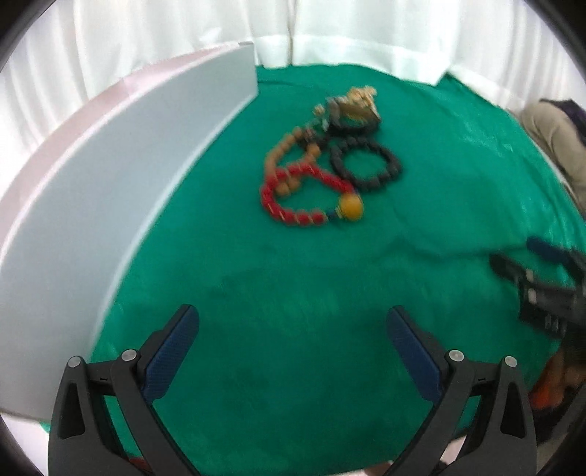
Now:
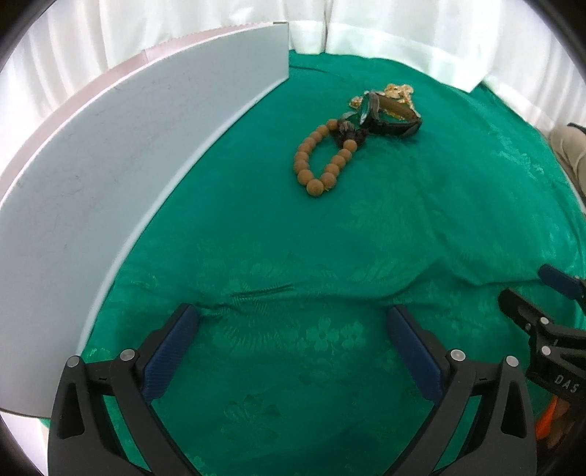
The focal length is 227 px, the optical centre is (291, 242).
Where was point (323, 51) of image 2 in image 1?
[290, 64]
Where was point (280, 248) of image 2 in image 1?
[260, 245]
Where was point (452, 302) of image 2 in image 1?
[419, 275]
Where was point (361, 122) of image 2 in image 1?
[324, 128]
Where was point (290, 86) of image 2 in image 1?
[259, 102]
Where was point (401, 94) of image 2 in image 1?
[363, 96]
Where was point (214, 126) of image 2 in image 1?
[194, 147]
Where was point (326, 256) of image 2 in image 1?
[299, 247]
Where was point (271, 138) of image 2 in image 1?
[245, 153]
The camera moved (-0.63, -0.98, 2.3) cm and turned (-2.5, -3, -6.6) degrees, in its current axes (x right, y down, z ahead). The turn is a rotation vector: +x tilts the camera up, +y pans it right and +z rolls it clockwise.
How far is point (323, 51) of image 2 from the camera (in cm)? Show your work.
Same point in image 1: (290, 64)
Lens distortion: too large to triangulate
Estimated depth ≈ 39.5 cm
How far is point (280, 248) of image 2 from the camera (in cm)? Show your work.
Same point in image 1: (260, 245)
Lens distortion: small
With the camera's turn undone = (260, 245) rotated by (2.5, 3, 6.6) degrees = (272, 232)
Shift in y = 232 - 248 = -16 px
Pixels from centre = 232 - 242 = -10 px
Depth = (focal length * move down - pixels from centre * move ahead) / shift = (227 * (-0.98) - (-10) * 2.3) / (-16) = (-222.46 - (-23)) / (-16) = -199.46 / (-16) = 12.5 cm
